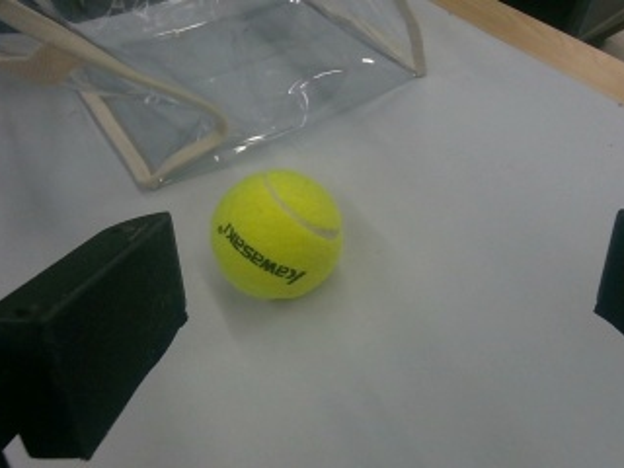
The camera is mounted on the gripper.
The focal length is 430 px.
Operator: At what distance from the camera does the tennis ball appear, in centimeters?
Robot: 19.3
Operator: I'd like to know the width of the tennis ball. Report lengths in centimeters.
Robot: 6.1
